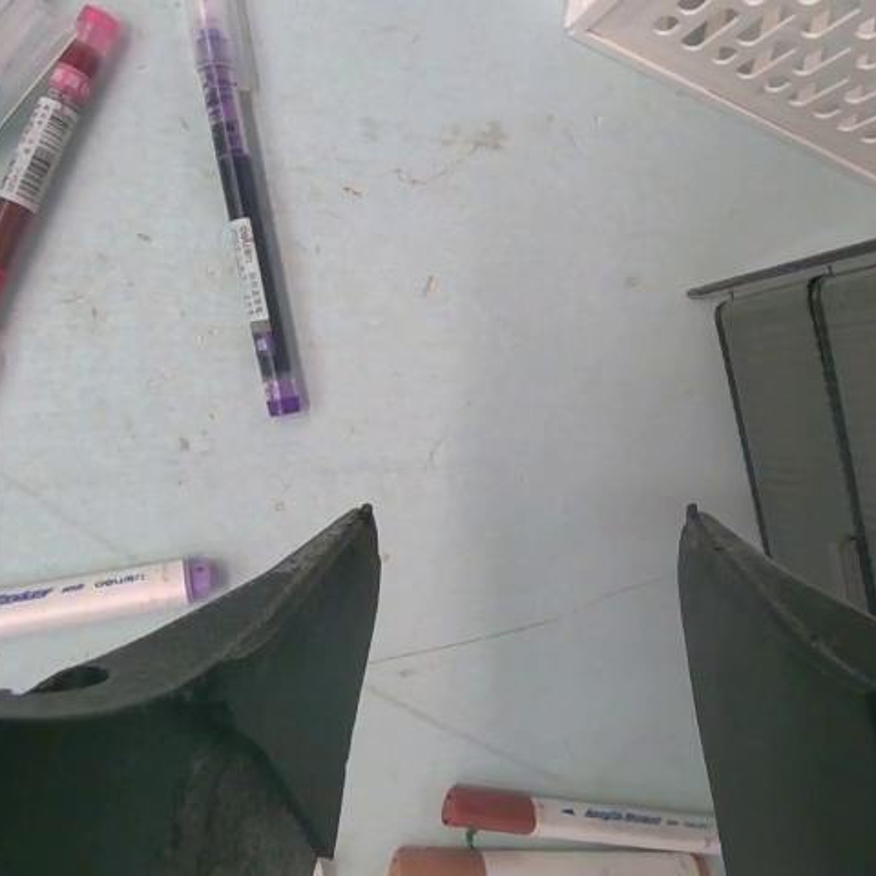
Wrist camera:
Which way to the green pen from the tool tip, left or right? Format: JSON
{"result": "left"}
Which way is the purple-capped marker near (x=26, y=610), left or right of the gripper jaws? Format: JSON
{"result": "left"}
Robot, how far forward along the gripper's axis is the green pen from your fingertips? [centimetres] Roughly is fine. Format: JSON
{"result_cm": 13}
